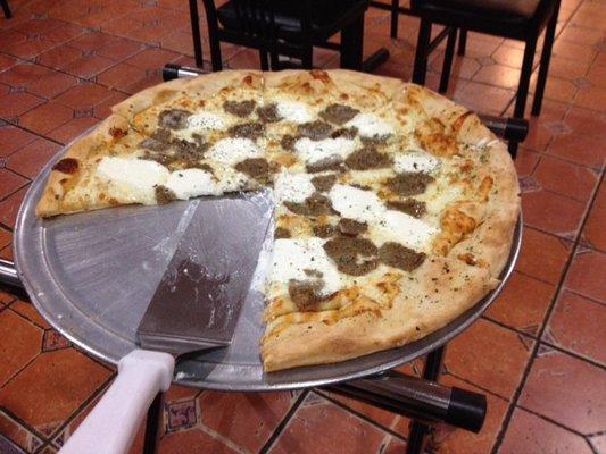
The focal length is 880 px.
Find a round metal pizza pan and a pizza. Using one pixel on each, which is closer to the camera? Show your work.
Round metal pizza pan: pixel (127, 274), depth ≈ 80.1 cm
Pizza: pixel (333, 196), depth ≈ 91.7 cm
Depths: 80.1 < 91.7
Closer to the camera: round metal pizza pan
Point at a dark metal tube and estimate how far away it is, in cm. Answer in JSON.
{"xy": [418, 400], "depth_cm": 69.6}
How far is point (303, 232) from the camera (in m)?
0.88
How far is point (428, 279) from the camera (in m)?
0.81
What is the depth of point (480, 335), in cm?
120.2
